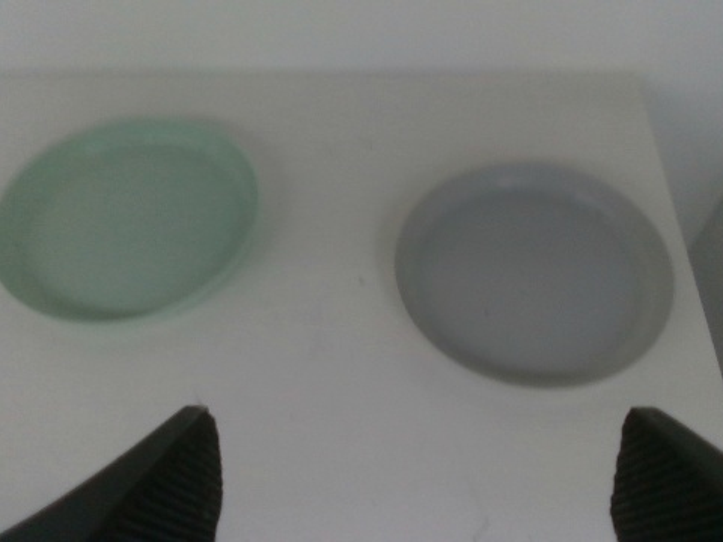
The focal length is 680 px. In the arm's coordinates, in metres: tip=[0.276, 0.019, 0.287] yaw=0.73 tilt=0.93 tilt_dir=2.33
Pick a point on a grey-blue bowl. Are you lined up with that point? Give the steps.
Grey-blue bowl: at (535, 271)
Spot straight below the gripper: below the picture
Gap right in the picture ≈ 0.086 m
Gap up in the picture ≈ 0.219 m
Picture right, in the arm's axes = (cos(yaw), sin(yaw)) = (cos(0.73), sin(0.73)) = (0.745, 0.667)
Picture up, in the arm's axes = (-sin(yaw), cos(yaw)) = (-0.667, 0.745)
Move = gap right * picture right + gap up * picture up = 0.086 * (0.745, 0.667) + 0.219 * (-0.667, 0.745) = (-0.082, 0.221) m
New position = tip + move = (0.276, 0.019) + (-0.082, 0.221) = (0.194, 0.240) m
Length of the move = sqrt((-0.082)^2 + 0.221^2) = 0.236 m
Lined up (within 0.02 m)? 0.236 >= 0.02, so no
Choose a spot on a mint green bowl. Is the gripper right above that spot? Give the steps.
Mint green bowl: at (125, 219)
Spot straight below the gripper: below the picture
Gap right in the picture ≈ -0.209 m
Gap up in the picture ≈ 0.262 m
Picture right, in the arm's axes = (cos(yaw), sin(yaw)) = (cos(0.73), sin(0.73)) = (0.745, 0.667)
Picture up, in the arm's axes = (-sin(yaw), cos(yaw)) = (-0.667, 0.745)
Move = gap right * picture right + gap up * picture up = -0.209 * (0.745, 0.667) + 0.262 * (-0.667, 0.745) = (-0.330, 0.056) m
New position = tip + move = (0.276, 0.019) + (-0.330, 0.056) = (-0.054, 0.075) m
Length of the move = sqrt((-0.330)^2 + 0.056^2) = 0.335 m
Lined up (within 0.02 m)? 0.335 >= 0.02, so no
